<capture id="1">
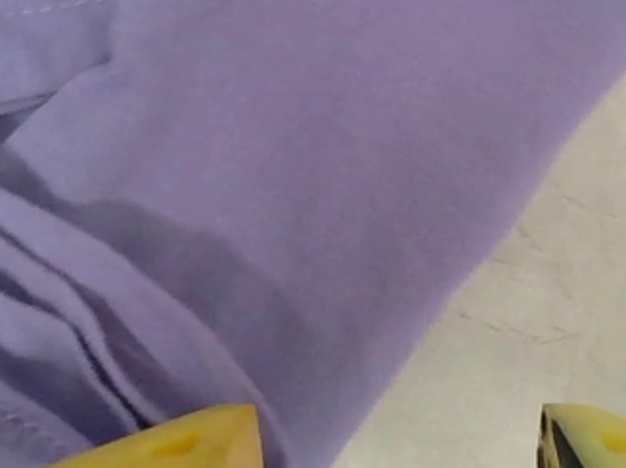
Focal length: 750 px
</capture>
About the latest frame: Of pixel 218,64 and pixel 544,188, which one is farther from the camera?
pixel 544,188

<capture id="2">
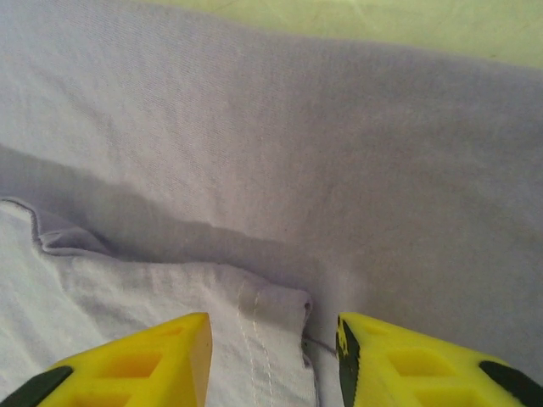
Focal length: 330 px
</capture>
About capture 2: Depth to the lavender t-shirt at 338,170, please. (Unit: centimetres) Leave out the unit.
9.8

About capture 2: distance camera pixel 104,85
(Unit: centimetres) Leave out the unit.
13.3

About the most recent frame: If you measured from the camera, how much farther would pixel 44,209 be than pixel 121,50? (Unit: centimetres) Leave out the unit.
4.1

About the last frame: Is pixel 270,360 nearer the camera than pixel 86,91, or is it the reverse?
pixel 270,360

